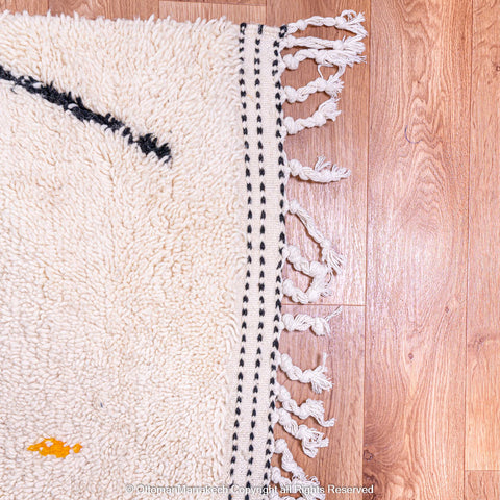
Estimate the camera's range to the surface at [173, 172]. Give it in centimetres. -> 75.5 centimetres
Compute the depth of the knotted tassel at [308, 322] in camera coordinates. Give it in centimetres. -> 78.8 centimetres
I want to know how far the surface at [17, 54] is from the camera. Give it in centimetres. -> 74.9 centimetres
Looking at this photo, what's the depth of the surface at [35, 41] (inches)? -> 29.6 inches
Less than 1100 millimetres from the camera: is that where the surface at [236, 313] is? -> yes
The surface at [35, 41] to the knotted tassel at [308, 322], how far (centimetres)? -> 53.2 centimetres
